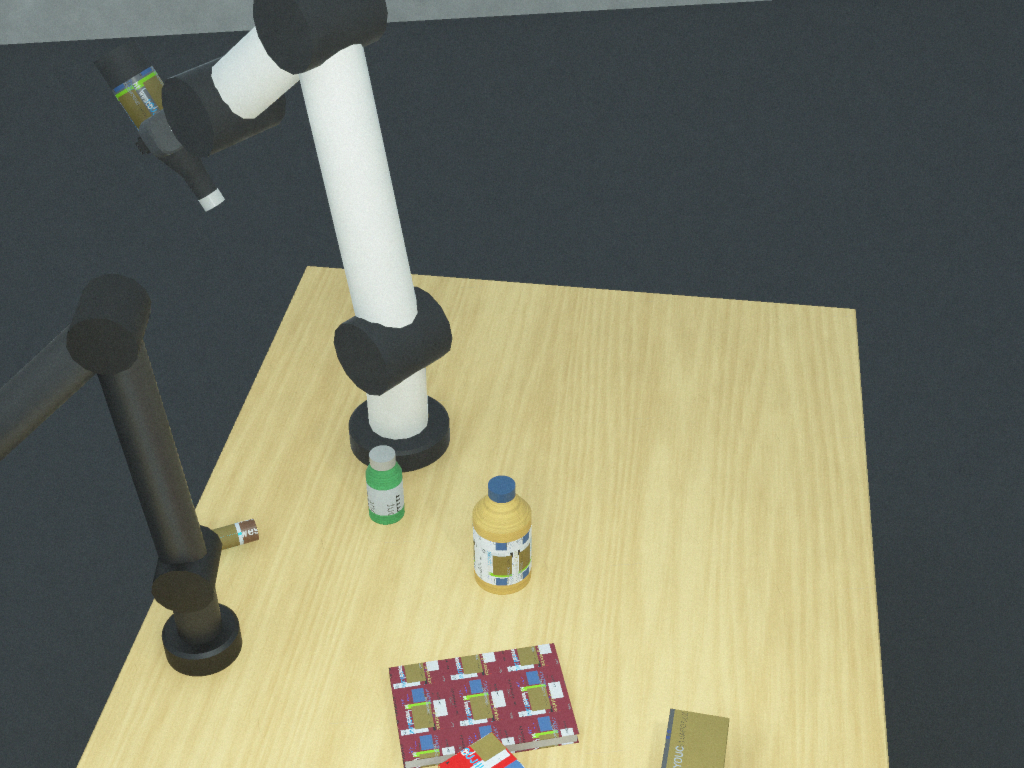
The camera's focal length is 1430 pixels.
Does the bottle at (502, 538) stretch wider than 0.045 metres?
yes
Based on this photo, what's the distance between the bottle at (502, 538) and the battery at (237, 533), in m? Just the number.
0.32
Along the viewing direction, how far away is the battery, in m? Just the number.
1.64
